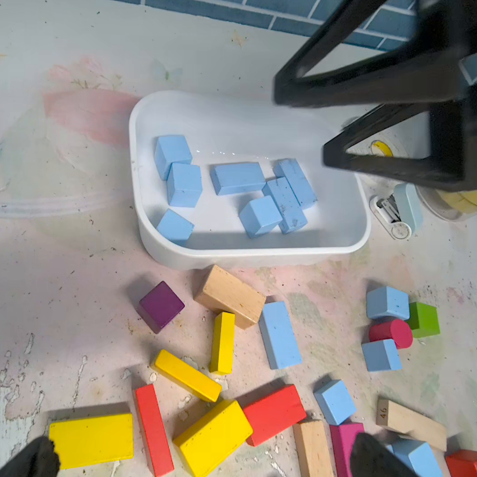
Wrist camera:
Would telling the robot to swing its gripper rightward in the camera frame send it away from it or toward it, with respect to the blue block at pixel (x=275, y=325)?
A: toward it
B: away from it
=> A: toward it
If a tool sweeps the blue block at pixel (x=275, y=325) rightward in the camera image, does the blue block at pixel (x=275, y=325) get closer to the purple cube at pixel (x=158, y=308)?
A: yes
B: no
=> B: no
